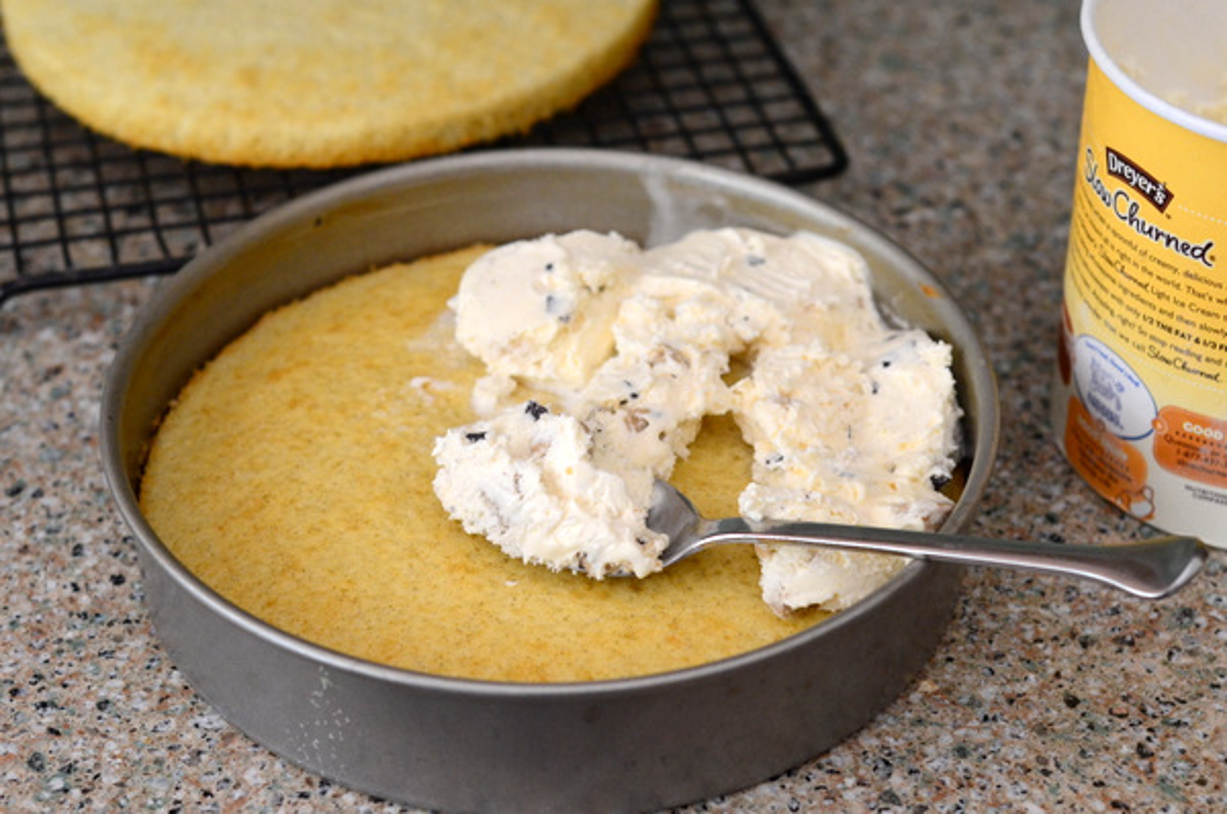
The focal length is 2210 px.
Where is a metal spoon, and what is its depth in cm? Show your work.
Location: (1058, 559)
Endpoints: (649, 522), (1197, 571)
Size in pixels = √((1197 - 649)² + (571 - 522)²) = 550 px
Actual size ≈ 12.4 cm
Distance = focal length × actual size / size in pixels = 2210 × 12.4 / 550 = 49.8 cm
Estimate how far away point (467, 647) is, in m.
0.514
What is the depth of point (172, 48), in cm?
69.5
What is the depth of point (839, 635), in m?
0.492
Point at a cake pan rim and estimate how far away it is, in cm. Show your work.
Location: (481, 166)
Endpoints: (107, 405), (996, 412)
Size in pixels = √((996 - 107)² + (412 - 405)²) = 889 px
Actual size ≈ 24.0 cm
Distance = focal length × actual size / size in pixels = 2210 × 24.0 / 889 = 59.7 cm
